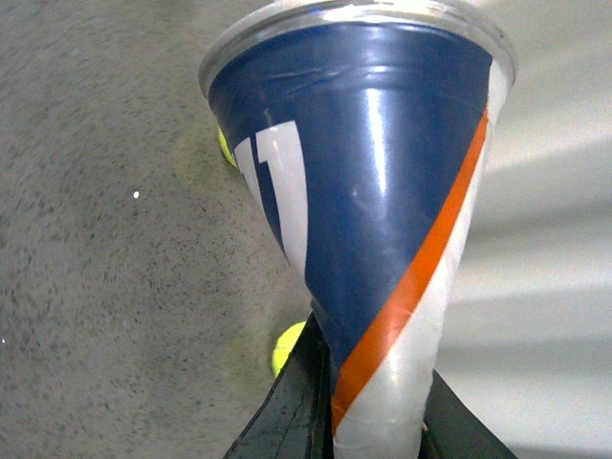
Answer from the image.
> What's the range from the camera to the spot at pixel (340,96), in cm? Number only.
6.4
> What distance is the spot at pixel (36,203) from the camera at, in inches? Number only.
8.6
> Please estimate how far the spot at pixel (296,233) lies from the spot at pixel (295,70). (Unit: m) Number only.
0.028
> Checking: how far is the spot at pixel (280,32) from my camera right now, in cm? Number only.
6.5
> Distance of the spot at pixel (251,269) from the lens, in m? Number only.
0.354
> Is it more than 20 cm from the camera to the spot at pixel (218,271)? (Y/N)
Y
